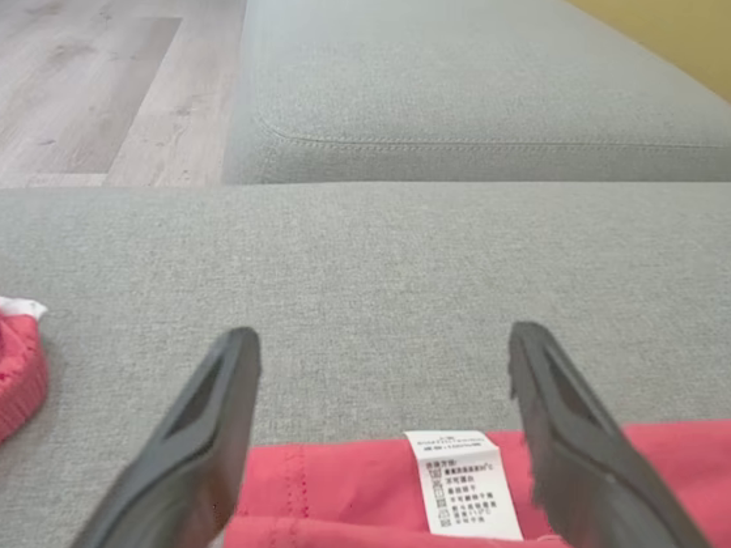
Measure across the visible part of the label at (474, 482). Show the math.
Actual span ~ 2.5 cm
Endpoints: (422, 496), (504, 475)
Span in pixels = sqrt((504 - 422)**2 + (496 - 475)**2) = 85 px
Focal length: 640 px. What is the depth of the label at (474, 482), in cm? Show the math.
Distance from the camera = focal length * actual span / span in pixels = 640 * 2.5 / 85 = 18.8 cm
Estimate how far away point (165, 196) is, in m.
0.395
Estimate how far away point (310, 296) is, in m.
0.296
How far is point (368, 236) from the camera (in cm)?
35.2
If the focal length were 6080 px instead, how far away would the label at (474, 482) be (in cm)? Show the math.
Distance from the camera = focal length * actual span / span in pixels = 6080 * 2.5 / 85 = 178.8 cm
